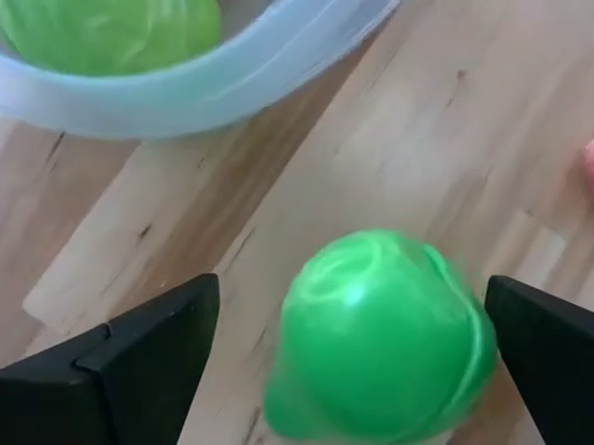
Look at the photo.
the green ball located at (379, 340) distance from viewpoint:
8.4 cm
the point at (524, 193) distance from viewpoint:
12.4 cm
the point at (115, 417) distance from viewpoint:
6.3 cm
the point at (437, 359) distance from viewpoint:
8.5 cm
the point at (442, 84) distance from viewpoint:
13.0 cm
